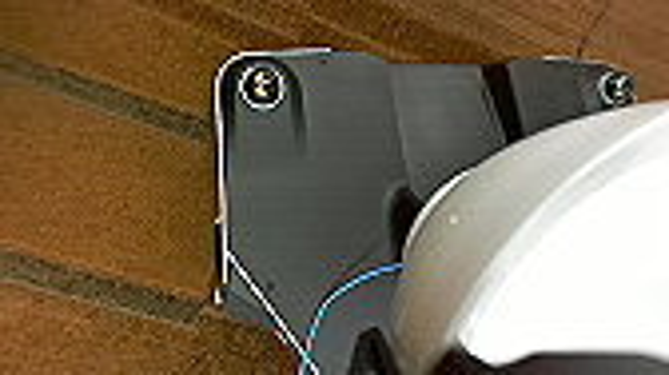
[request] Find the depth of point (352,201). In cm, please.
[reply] 43.6 centimetres
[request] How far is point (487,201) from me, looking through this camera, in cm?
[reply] 13.9 centimetres
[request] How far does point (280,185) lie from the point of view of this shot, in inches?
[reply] 16.7 inches
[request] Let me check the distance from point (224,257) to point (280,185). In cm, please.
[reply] 10.2 centimetres
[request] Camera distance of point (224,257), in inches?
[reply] 15.2 inches
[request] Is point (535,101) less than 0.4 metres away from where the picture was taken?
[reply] Nope
